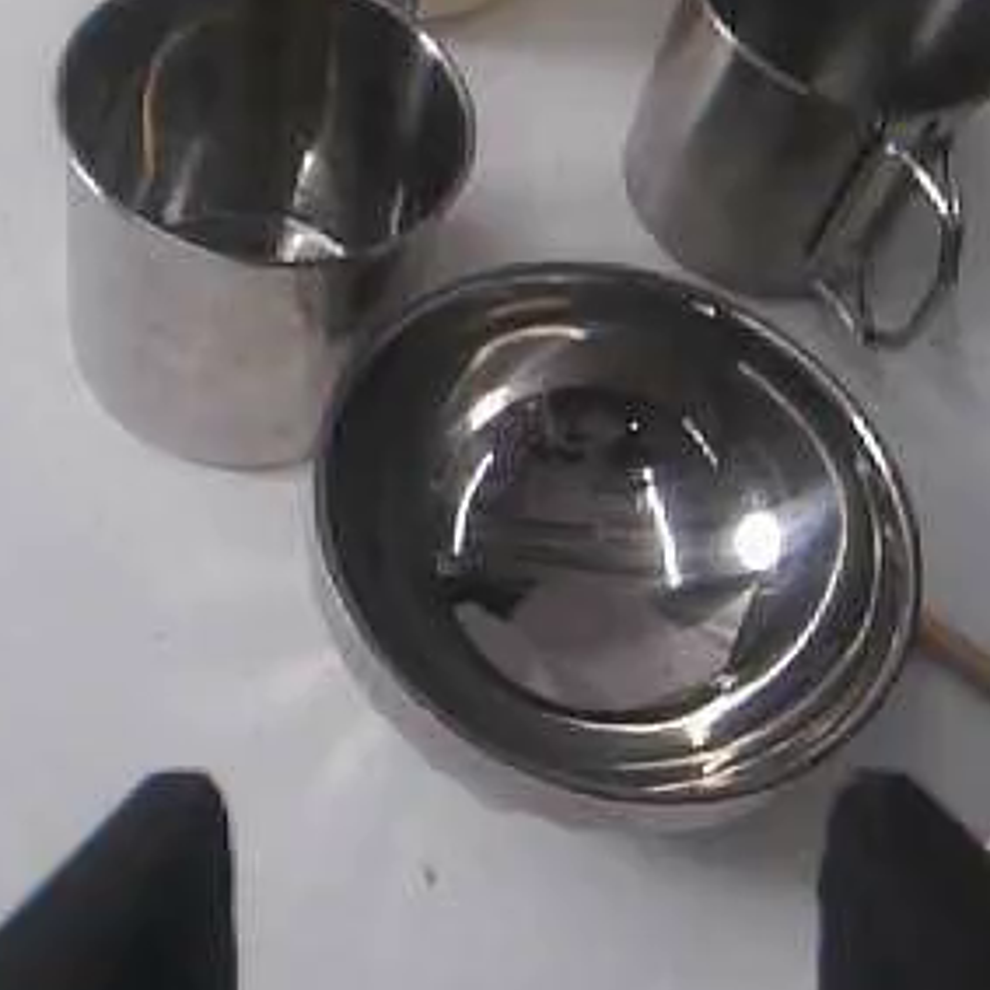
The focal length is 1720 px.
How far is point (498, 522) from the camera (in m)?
0.341
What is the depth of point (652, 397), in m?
0.351
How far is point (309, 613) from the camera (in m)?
0.363
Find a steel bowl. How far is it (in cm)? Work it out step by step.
Position in the image: (617, 533)
Edges: (316, 543), (918, 543)
Size in the image = 918 - 316 = 602 px
Physical size ≈ 11.4 cm
Distance = focal length * physical size / size in the image = 1720 * 11.4 / 602 = 32.6 cm
